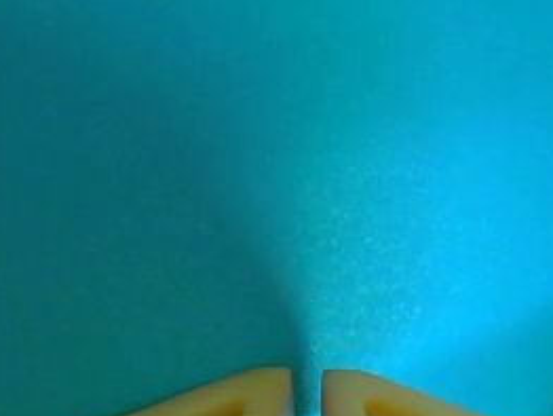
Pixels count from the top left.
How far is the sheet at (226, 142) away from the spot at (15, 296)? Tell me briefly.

About 22 mm, straight-line.

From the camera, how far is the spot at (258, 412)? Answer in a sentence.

Its depth is about 82 mm.

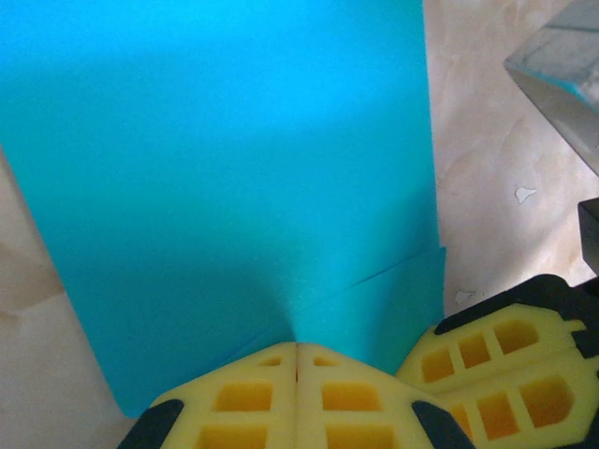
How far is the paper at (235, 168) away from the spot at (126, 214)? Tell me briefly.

About 24 mm, straight-line.

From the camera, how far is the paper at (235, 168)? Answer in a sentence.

Its depth is about 81 mm.

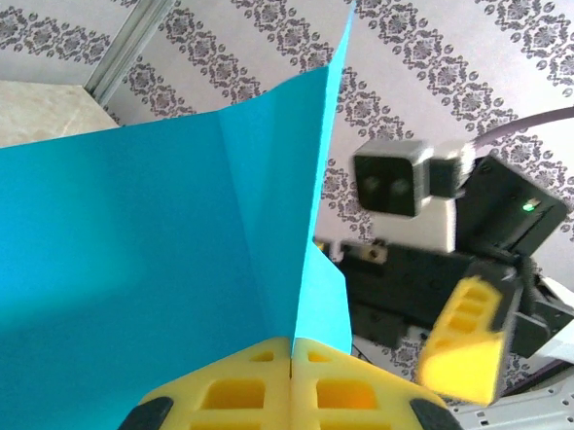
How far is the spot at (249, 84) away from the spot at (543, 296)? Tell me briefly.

About 591 mm, straight-line.

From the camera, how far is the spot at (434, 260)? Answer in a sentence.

Its depth is about 224 mm.

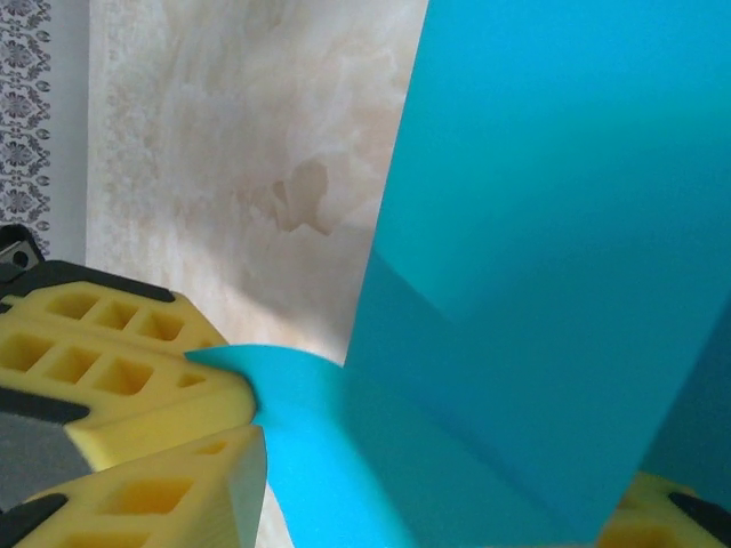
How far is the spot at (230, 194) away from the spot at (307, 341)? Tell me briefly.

About 95 mm, straight-line.

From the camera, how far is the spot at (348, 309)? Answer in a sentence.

Its depth is about 150 mm.

